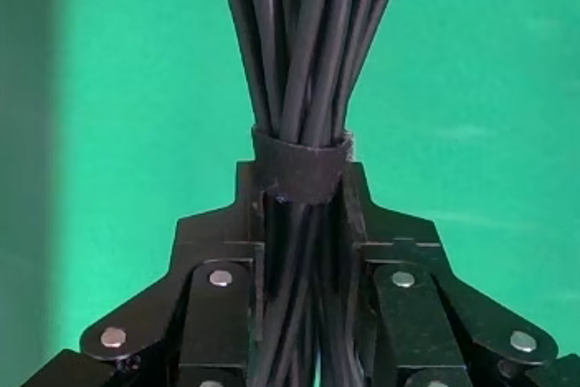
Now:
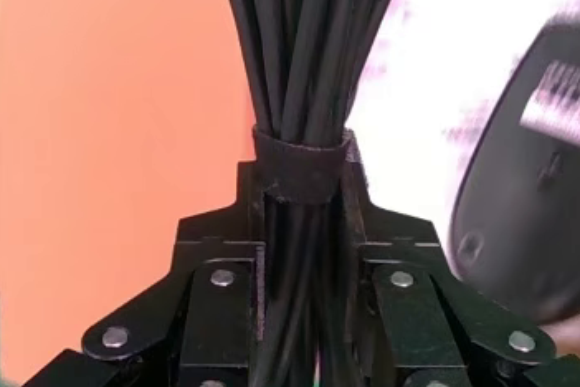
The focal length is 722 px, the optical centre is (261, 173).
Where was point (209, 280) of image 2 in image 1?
on the gripper
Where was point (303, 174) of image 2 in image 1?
moved
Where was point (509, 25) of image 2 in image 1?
out of view
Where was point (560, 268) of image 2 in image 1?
out of view
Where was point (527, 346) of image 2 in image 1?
on the gripper
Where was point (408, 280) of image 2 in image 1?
on the gripper
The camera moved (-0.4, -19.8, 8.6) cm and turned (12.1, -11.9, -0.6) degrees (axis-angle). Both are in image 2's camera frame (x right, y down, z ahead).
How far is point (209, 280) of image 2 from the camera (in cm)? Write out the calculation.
Same point in image 1: it moves with the camera, so can't triangulate
Depth by eye ≈ 12.1 cm
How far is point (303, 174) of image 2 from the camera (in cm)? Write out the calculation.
Same point in image 1: it moved, so can't triangulate
Depth by eye ≈ 14.4 cm
